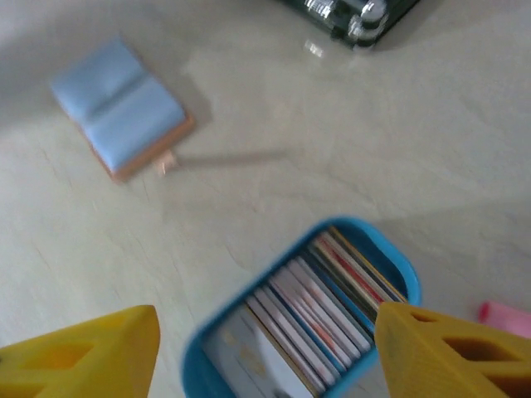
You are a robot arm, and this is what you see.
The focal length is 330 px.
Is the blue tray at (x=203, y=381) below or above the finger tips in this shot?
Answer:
below
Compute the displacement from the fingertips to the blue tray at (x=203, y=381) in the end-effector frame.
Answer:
4.6 cm to the left / 16.2 cm down / 9.3 cm forward
